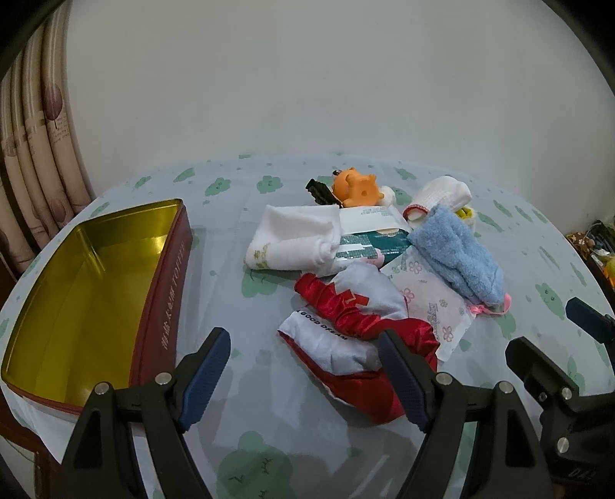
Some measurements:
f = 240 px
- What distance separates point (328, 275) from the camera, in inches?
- 8.3 in.
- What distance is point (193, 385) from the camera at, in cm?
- Roughly 6.7 cm from the viewpoint.
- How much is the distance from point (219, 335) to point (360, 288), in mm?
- roughly 105 mm
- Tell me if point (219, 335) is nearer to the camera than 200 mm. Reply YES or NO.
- YES
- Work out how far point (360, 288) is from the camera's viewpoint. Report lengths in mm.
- About 167 mm.
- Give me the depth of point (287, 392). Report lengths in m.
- Around 0.134 m.
